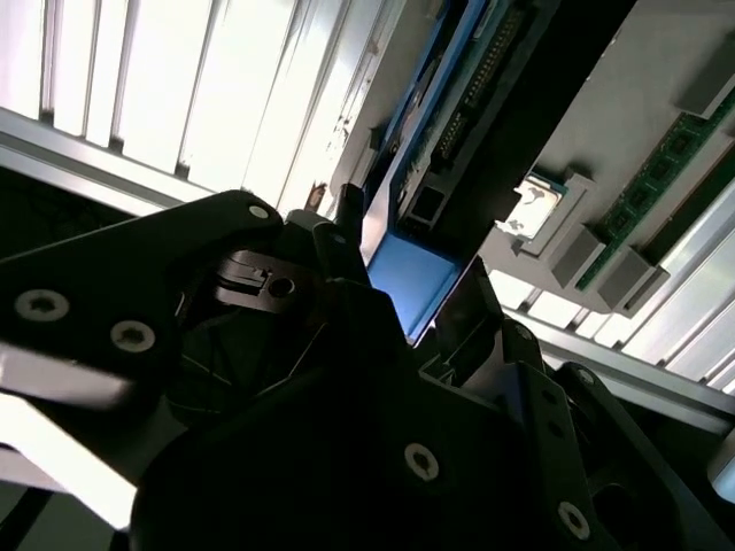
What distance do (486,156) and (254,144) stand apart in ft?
0.615

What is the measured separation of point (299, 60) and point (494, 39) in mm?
163

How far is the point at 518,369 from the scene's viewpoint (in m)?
0.101

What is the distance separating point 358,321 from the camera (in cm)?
8.6

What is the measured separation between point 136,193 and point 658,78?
30.2 cm

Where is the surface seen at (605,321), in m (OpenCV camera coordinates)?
(0.168, 0.034, 0.315)

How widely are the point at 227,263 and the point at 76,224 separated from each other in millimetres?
1319

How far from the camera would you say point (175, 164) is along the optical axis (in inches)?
10.61

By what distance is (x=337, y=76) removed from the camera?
243 millimetres

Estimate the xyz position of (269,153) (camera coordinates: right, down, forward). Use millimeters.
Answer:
(-56, -70, 265)

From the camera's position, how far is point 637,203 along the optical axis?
0.245 metres

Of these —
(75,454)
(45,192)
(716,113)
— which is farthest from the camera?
(45,192)

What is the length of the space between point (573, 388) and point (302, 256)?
0.076 meters

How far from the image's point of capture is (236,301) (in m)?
0.102

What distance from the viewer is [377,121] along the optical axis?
0.247 m

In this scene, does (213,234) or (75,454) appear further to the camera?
(213,234)

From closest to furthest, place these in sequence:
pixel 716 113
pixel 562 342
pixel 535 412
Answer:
pixel 535 412 → pixel 716 113 → pixel 562 342

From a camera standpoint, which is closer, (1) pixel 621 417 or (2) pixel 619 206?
(1) pixel 621 417

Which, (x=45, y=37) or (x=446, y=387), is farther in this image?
(x=45, y=37)

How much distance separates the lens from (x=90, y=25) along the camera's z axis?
0.765 feet

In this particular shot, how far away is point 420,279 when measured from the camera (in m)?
0.119

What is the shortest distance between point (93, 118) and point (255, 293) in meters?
0.221

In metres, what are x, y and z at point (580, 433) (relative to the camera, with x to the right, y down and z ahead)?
(0.050, 0.037, 0.105)
